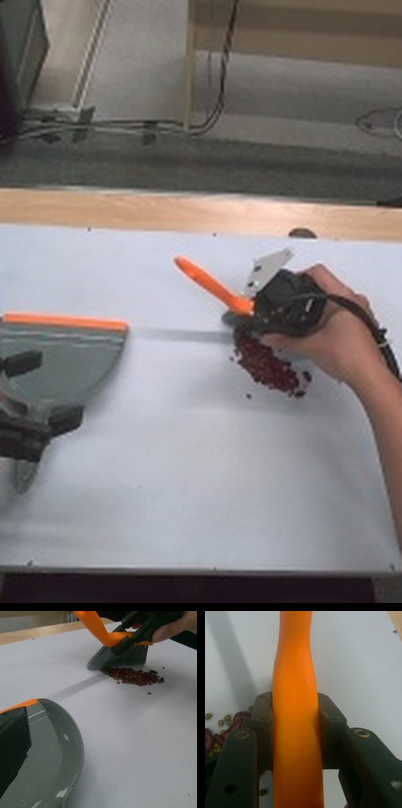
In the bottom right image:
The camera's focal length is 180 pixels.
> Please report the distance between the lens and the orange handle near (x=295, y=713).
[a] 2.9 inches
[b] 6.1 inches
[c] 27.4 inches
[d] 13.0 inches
a
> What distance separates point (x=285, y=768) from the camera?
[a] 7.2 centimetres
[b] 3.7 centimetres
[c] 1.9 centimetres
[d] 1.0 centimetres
a
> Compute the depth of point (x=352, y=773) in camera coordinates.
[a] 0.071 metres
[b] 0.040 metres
a
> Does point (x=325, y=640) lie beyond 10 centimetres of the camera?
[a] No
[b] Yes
b
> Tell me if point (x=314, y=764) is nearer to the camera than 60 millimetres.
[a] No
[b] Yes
a
